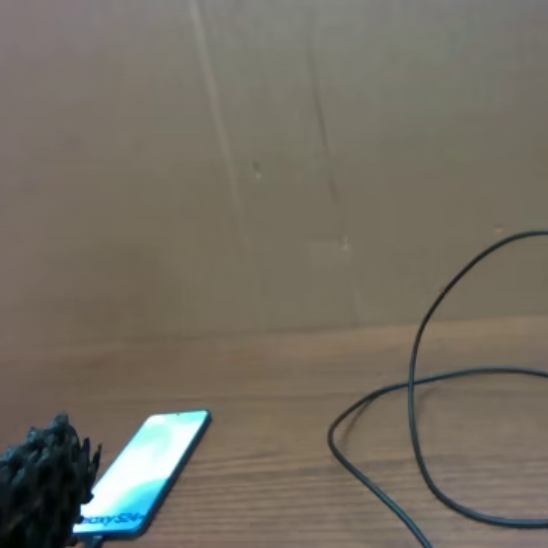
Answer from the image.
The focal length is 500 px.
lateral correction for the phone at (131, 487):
left
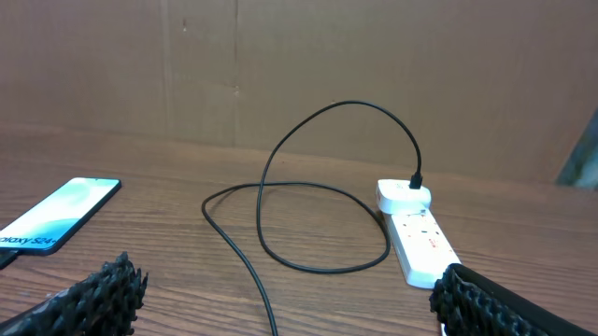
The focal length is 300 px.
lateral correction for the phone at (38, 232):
left
